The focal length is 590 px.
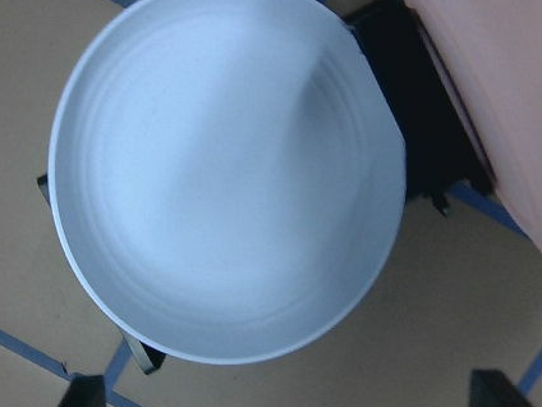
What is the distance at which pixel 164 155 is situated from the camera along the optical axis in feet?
1.125

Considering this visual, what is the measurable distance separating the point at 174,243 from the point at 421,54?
175 millimetres

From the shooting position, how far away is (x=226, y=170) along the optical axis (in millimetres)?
351

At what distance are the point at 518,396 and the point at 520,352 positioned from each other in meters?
0.296

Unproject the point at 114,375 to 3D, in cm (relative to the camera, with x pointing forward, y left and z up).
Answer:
(40.3, 10.6, -11.6)

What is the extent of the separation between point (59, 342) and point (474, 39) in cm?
31.8

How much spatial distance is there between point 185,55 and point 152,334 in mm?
155

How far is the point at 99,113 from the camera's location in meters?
0.316

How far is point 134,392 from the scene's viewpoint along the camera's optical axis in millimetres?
406

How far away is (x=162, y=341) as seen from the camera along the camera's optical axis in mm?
326

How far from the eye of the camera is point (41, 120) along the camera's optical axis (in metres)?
0.362

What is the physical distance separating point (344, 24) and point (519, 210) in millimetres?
126

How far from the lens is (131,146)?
1.099 ft

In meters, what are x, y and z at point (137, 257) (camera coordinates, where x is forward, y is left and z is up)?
(0.345, 0.078, -0.032)

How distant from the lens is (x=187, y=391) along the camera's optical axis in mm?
407

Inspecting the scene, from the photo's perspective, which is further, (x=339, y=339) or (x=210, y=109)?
(x=339, y=339)

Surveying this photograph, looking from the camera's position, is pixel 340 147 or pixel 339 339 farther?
pixel 339 339

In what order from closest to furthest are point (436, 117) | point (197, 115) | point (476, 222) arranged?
point (436, 117)
point (197, 115)
point (476, 222)

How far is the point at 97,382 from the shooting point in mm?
142

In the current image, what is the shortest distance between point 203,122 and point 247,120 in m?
0.025

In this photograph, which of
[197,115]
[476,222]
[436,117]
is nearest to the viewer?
[436,117]

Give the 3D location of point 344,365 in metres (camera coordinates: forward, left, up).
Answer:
(0.404, -0.049, -0.107)

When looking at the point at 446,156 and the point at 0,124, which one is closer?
the point at 446,156
